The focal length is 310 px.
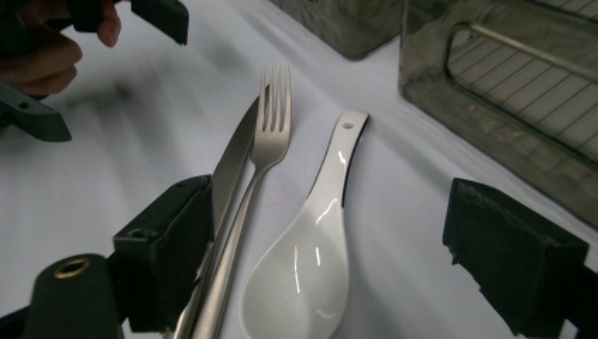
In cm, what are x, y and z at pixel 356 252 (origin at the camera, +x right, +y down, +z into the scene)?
(2.7, 3.8, 14.3)

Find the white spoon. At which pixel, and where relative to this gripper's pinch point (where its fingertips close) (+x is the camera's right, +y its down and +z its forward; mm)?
[303, 276], offset (-6, 40, 22)

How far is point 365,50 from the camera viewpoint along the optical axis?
0.211m

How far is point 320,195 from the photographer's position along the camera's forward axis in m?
0.148

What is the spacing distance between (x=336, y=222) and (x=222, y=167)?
8.4cm

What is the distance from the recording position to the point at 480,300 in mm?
120

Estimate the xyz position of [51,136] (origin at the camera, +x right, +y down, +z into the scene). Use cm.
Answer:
(-11.1, -1.5, 13.6)

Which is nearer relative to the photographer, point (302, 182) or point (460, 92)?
point (460, 92)

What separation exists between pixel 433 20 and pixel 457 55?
0.078m

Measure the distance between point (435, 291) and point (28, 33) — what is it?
28.2 cm

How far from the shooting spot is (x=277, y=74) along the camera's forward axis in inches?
8.96

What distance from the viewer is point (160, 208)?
7.0 centimetres

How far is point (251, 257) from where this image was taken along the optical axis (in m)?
0.153

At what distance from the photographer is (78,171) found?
0.221 metres

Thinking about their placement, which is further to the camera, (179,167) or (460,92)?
(179,167)

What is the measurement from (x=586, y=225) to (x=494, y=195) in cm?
8.2

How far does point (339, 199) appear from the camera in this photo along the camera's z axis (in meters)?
0.145

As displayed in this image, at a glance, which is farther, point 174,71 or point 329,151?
point 174,71
